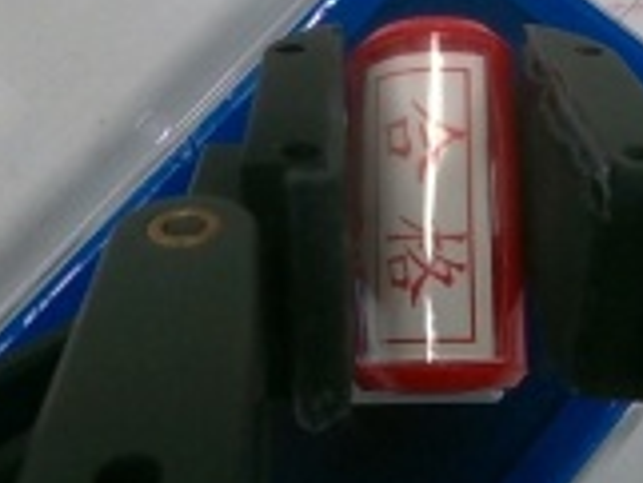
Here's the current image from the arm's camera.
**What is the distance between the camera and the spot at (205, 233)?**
The distance from the camera to the spot at (205, 233) comes out to 3.2 in.

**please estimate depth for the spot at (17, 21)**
In camera coordinates, the spot at (17, 21) has a depth of 6.6 in.

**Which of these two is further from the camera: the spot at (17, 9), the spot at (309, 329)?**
Of the spot at (17, 9) and the spot at (309, 329), the more distant from the viewpoint is the spot at (17, 9).

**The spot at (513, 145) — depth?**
Looking through the camera, the spot at (513, 145) is about 4.2 in away.

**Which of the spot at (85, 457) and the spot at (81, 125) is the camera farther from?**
Measured from the camera, the farther of the spot at (85, 457) and the spot at (81, 125) is the spot at (81, 125).

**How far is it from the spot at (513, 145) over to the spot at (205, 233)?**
Measured in 3D, the distance from the spot at (513, 145) to the spot at (205, 233) is 1.8 in.

